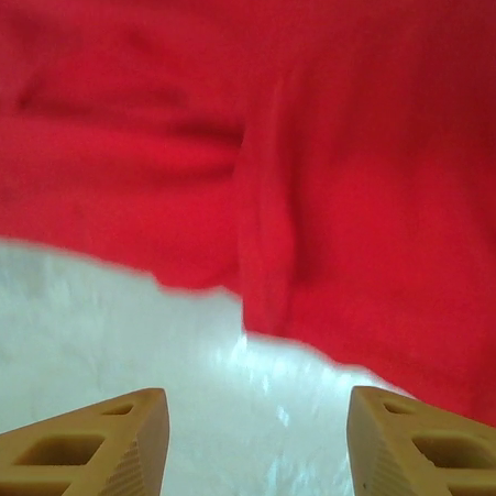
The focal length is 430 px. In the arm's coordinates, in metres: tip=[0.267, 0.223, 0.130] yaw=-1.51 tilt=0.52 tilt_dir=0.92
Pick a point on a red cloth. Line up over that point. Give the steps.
Red cloth: at (379, 163)
Where the gripper would land: (358, 298)
Gap right in the image ≈ 0.008 m
Gap up in the image ≈ 0.058 m
Image right, in the arm's axes = (cos(yaw), sin(yaw)) = (cos(-1.51), sin(-1.51)) = (0.061, -0.998)
Image up, in the arm's axes = (-sin(yaw), cos(yaw)) = (0.998, 0.061)
Move = gap right · image right + gap up · image up = 0.008 · (0.061, -0.998) + 0.058 · (0.998, 0.061) = (0.058, -0.004) m
Goal = tip + move = (0.267, 0.223) + (0.058, -0.004) = (0.325, 0.219) m
Length of the move = √(0.058² + (-0.004)²) = 0.058 m
Lined up to begin with (within 0.02 m)? 0.058 ≥ 0.02, so no
